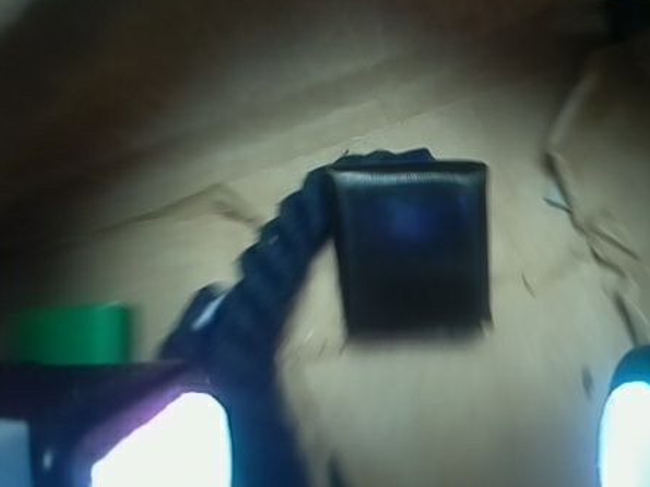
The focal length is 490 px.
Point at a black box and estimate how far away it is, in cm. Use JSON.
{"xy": [413, 248], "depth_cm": 13.1}
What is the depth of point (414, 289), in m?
0.13
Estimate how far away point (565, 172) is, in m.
0.16
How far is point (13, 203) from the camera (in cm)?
13.9
